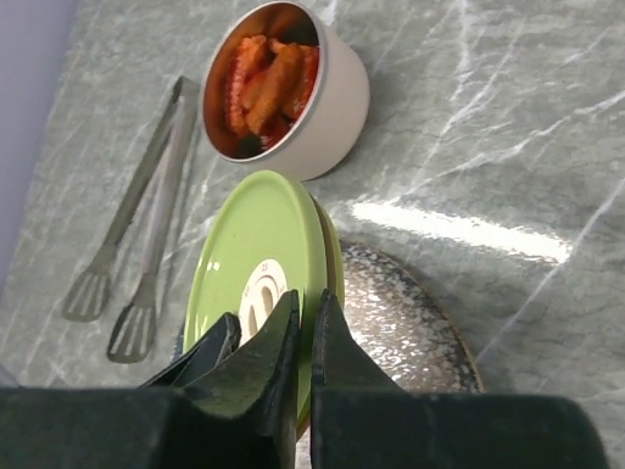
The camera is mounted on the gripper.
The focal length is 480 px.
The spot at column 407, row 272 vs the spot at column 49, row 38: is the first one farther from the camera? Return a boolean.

False

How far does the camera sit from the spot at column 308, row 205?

0.159 metres.

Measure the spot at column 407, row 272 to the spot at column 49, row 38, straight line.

0.662 metres.

